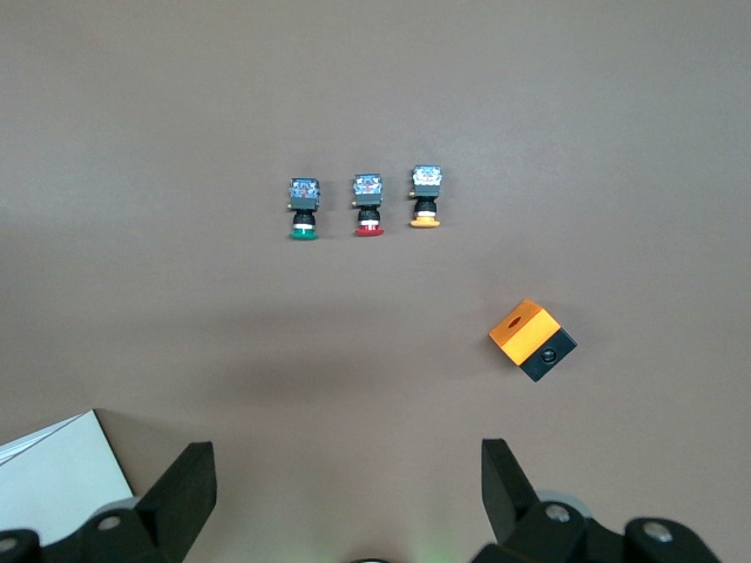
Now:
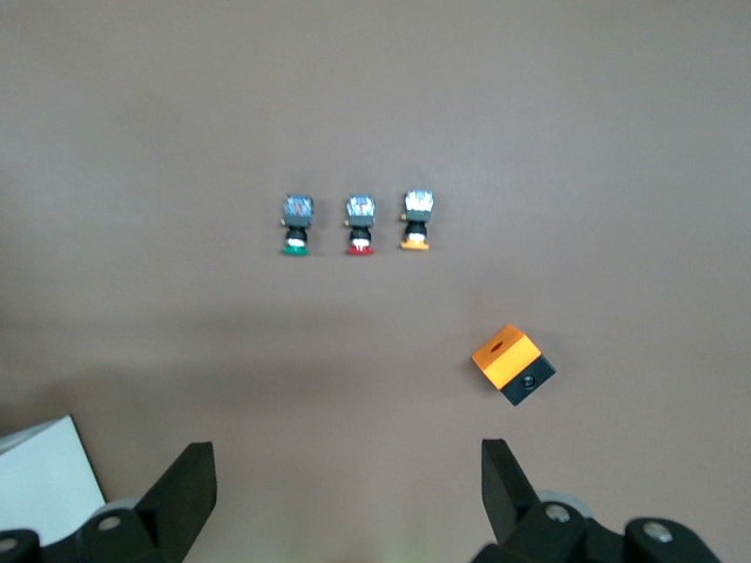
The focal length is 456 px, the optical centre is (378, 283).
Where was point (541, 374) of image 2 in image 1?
[562, 348]
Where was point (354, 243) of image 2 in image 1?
[363, 223]
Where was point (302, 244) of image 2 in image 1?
[310, 227]
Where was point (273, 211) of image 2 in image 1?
[280, 195]
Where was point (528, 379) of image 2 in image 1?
[548, 354]
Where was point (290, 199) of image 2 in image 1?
[295, 183]
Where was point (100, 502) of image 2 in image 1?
[125, 494]
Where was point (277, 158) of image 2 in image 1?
[280, 142]
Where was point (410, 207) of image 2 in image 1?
[418, 183]
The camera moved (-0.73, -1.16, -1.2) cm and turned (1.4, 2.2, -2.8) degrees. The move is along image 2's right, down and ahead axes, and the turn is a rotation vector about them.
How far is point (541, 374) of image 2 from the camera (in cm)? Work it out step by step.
Same point in image 1: (562, 348)
Lens distortion: small
With the camera's turn undone = (562, 348) rotated by (-1.4, -2.2, 2.8) degrees = (539, 367)
Parallax in y = 367 − 374 = -7 px, too small to triangulate
Depth ≈ 58.3 cm
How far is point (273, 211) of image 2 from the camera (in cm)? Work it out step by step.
Same point in image 1: (280, 195)
Lens distortion: small
With the camera's turn undone = (280, 195) rotated by (-1.4, -2.2, 2.8) degrees = (266, 201)
Parallax in y = 201 − 211 = -10 px
Pixels from centre = 201 − 283 = -82 px
Depth = (focal length × move down − pixels from centre × move ahead) / parallax = (456 × (-1.16) − (-82) × (-1.2)) / (-10) = (-528.96 − 98.4) / (-10) = -627.36 / (-10) = 62.7 cm
